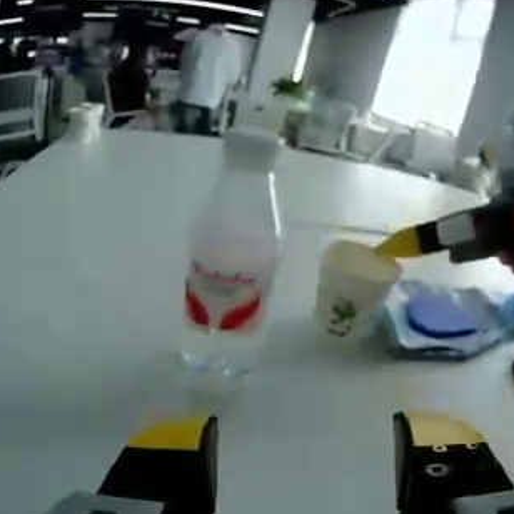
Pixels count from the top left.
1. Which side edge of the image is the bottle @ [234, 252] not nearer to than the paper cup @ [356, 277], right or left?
Right
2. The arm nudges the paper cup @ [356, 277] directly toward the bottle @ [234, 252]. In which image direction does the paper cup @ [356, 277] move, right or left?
Left
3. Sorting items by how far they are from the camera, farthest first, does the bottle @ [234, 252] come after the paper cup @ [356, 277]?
Yes
